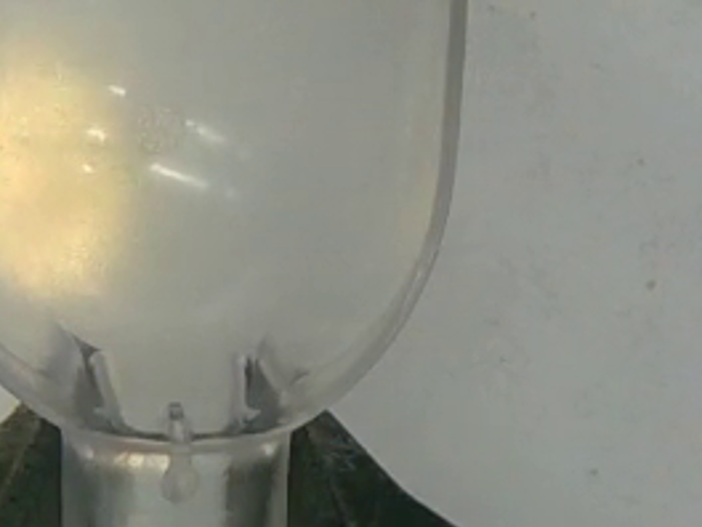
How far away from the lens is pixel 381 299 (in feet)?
0.408

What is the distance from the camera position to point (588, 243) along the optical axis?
13.93 inches

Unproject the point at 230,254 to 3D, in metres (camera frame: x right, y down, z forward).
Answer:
(-0.013, -0.001, 0.117)

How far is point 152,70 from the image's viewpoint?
11.1cm

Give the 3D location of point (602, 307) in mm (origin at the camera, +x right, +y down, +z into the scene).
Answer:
(73, 13, 354)

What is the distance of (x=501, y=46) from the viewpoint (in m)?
0.349

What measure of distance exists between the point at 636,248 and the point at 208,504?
259mm

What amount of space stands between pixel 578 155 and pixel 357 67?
0.245m

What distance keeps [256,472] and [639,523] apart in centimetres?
25.7

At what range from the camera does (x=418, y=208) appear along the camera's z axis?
0.125 meters

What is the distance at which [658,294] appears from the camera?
1.178 feet

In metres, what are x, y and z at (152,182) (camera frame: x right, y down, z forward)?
(-0.020, -0.008, 0.114)

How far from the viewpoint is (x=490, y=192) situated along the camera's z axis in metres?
0.346

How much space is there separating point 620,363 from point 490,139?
77 mm

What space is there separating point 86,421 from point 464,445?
0.769 feet

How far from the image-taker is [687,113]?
0.364m

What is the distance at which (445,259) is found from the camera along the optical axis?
341mm
